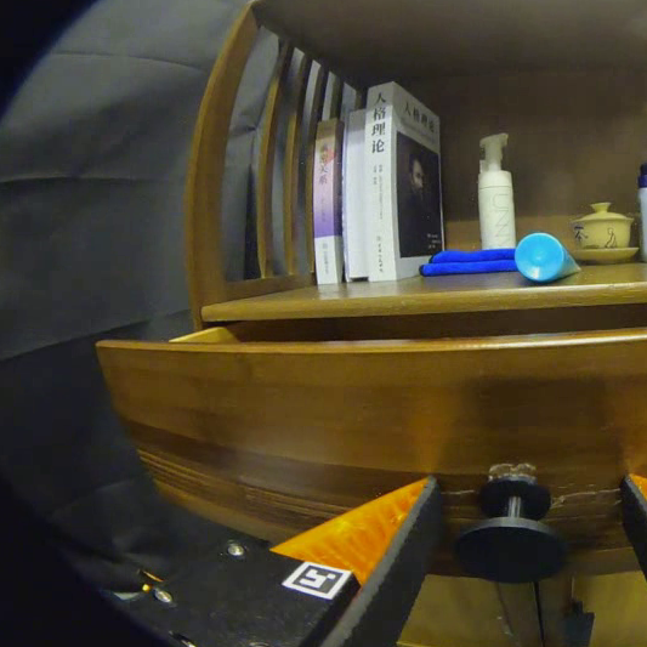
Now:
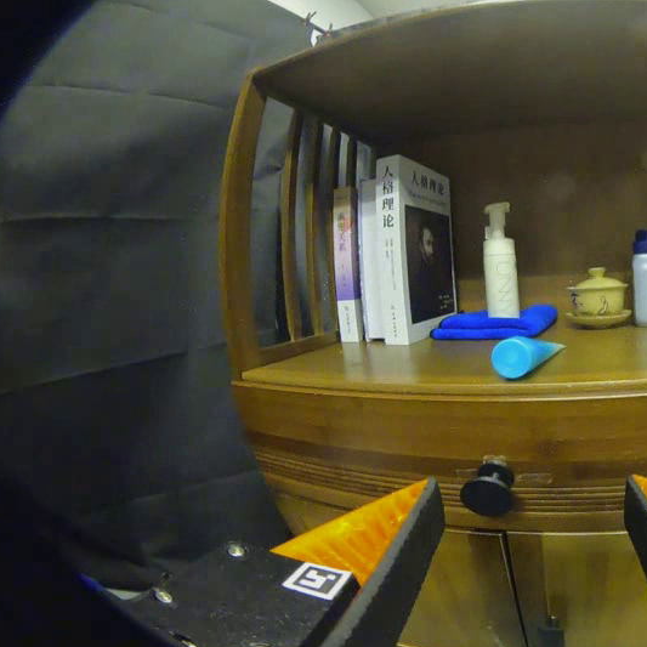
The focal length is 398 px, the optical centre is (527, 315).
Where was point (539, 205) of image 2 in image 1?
[534, 149]
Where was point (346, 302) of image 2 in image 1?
[325, 239]
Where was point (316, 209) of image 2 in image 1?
[297, 141]
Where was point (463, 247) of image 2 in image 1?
[452, 187]
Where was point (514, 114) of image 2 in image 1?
[511, 55]
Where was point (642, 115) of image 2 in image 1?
[641, 64]
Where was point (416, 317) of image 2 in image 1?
[404, 251]
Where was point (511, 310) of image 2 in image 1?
[508, 243]
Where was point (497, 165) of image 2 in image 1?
[489, 108]
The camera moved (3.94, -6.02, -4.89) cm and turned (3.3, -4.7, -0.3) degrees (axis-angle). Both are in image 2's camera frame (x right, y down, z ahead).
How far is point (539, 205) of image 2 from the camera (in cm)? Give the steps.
Match in image 1: (534, 149)
Lens distortion: too large to triangulate
Estimated depth ≈ 63.7 cm
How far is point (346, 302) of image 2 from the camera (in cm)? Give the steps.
Match in image 1: (325, 239)
Lens distortion: too large to triangulate
Estimated depth ≈ 51.4 cm
